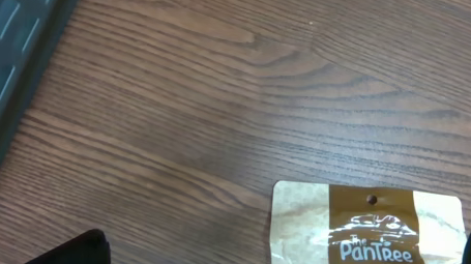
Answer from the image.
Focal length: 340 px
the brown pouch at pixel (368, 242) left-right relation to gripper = Right.
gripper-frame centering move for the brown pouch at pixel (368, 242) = 6.5 centimeters to the right, then 11.0 centimeters down.
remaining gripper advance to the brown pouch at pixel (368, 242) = 11.4 centimeters.
